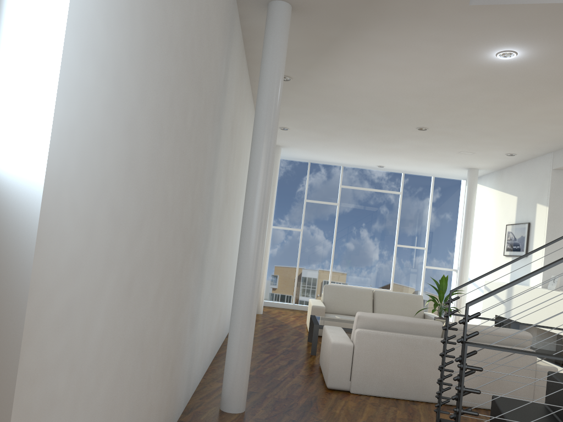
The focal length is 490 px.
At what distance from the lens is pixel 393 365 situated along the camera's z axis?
3.41 meters

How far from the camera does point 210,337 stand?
3579 millimetres

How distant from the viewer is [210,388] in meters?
3.16

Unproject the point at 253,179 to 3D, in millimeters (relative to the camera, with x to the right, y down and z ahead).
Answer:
(-164, -257, 2824)

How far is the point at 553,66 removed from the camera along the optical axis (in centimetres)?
334

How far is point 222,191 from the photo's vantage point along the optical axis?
3.30 meters

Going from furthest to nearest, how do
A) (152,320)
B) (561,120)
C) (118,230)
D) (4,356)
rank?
1. (561,120)
2. (152,320)
3. (118,230)
4. (4,356)

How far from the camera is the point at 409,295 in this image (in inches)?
244

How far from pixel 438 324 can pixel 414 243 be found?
4.62 m

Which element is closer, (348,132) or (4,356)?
(4,356)

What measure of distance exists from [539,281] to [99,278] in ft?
18.2

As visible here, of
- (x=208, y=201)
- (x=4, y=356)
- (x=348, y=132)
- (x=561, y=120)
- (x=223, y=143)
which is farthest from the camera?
(x=348, y=132)

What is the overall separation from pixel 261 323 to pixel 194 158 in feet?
13.6

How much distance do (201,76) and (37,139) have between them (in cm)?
137

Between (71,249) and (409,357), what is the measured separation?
290cm

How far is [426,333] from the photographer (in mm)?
3507

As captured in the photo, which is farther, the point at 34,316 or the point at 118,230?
the point at 118,230

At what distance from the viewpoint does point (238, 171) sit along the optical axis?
13.9 feet

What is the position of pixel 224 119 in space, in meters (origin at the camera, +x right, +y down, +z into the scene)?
(-0.35, -0.64, 3.01)

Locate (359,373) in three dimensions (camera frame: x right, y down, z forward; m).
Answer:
(0.54, 1.05, 3.41)

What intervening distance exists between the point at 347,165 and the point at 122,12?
6.94 metres

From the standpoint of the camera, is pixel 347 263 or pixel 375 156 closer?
pixel 375 156

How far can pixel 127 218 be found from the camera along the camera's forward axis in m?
1.33
